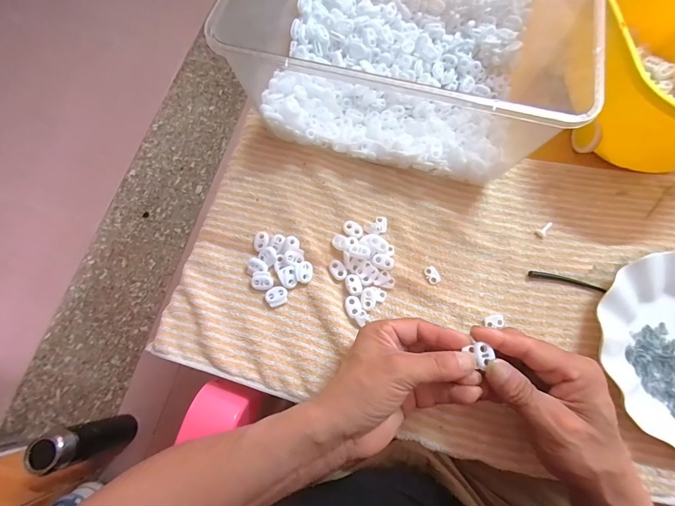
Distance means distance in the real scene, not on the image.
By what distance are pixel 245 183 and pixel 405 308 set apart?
0.226 meters

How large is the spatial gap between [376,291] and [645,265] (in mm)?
262

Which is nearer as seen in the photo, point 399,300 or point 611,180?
point 399,300

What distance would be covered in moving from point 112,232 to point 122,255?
0.327 ft

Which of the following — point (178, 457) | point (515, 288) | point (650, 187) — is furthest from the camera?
point (650, 187)

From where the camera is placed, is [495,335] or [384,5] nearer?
[495,335]

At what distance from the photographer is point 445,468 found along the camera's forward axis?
1.199 feet

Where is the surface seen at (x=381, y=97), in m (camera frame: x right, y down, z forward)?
(0.053, -0.186, 0.405)

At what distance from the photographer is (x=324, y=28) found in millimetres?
399

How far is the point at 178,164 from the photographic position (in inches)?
39.04

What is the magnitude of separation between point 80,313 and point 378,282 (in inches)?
32.89

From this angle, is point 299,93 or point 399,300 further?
point 299,93

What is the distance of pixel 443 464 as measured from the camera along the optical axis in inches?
14.51

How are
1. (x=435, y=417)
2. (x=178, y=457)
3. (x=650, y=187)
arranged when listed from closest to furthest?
(x=178, y=457)
(x=435, y=417)
(x=650, y=187)

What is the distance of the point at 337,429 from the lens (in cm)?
24.1

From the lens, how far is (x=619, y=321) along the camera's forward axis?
32.4 cm

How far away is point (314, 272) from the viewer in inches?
13.64

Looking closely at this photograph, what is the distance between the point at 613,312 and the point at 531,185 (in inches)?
5.94

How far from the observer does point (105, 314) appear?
0.833 m

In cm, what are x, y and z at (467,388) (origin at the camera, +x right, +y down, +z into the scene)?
(10.0, 10.5, 26.2)

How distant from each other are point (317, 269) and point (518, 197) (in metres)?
0.236

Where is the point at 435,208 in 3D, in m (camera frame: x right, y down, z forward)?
(0.109, -0.049, 0.375)

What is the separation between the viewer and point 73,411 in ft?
2.491
